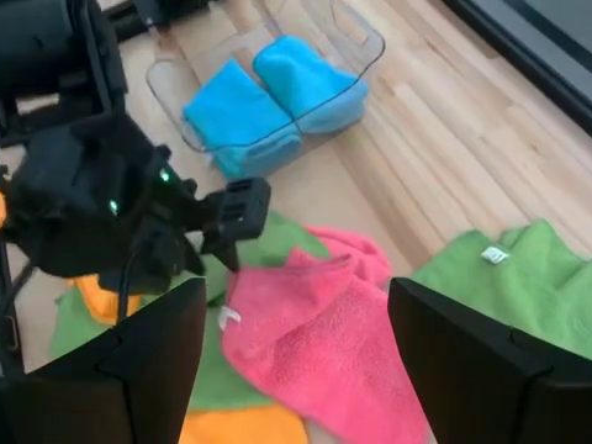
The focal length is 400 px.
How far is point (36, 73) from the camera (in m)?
0.243
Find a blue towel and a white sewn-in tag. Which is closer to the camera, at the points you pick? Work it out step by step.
Blue towel: pixel (313, 88), depth ~ 49.7 cm
White sewn-in tag: pixel (492, 254), depth ~ 41.8 cm
Depths: 41.8 < 49.7
Closer: white sewn-in tag
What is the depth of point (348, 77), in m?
0.500
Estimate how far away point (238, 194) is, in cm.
32.4
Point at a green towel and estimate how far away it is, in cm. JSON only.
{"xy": [546, 291], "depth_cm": 38.7}
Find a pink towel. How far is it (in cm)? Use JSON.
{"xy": [308, 339], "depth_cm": 39.5}
